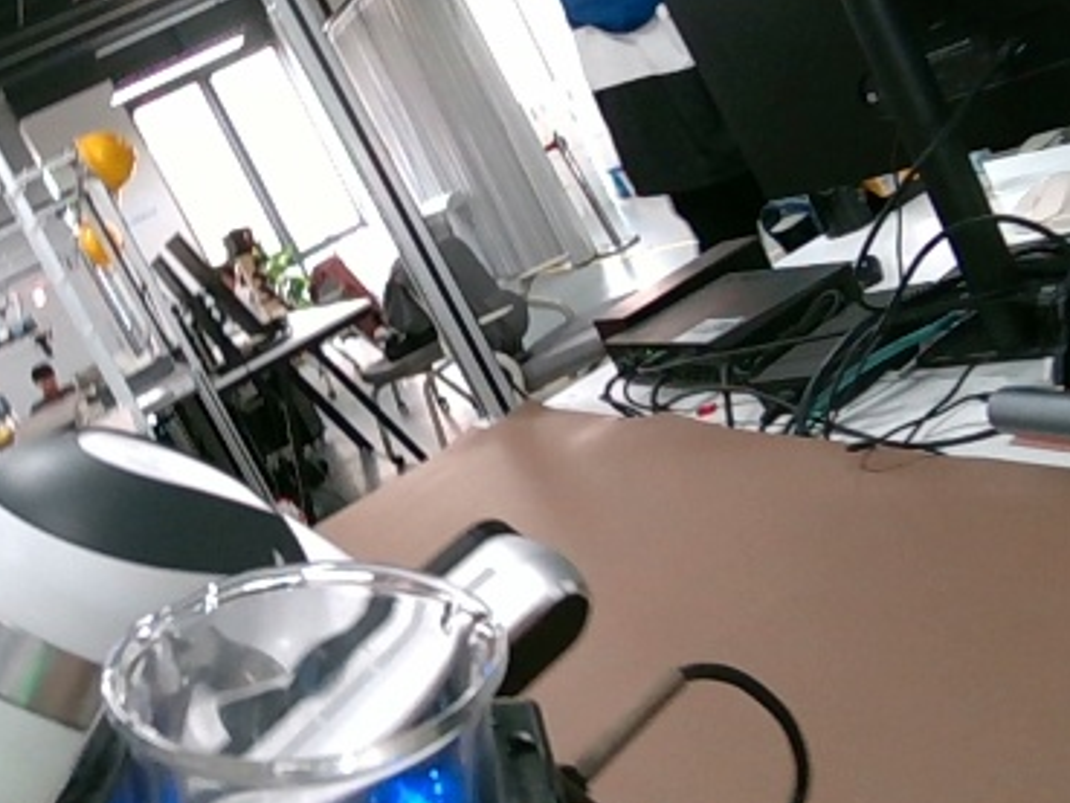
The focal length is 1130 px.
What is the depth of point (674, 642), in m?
0.690
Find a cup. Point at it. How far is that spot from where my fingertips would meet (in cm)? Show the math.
Where the fingertips would meet: at (324, 749), depth ≈ 16.4 cm
Cup: at (297, 711), depth ≈ 16.2 cm
Forward = object depth - fingertip depth = 16.2 - 16.4 = -0.2 cm
Right of the fingertips ≈ -0.4 cm
Down from the fingertips ≈ -0.6 cm
Total distance = √(forward² + right² + down²) = √((-0.2)² + (-0.4)² + (-0.6)²) = 0.7 cm
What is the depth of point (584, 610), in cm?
28.3
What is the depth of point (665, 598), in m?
0.748
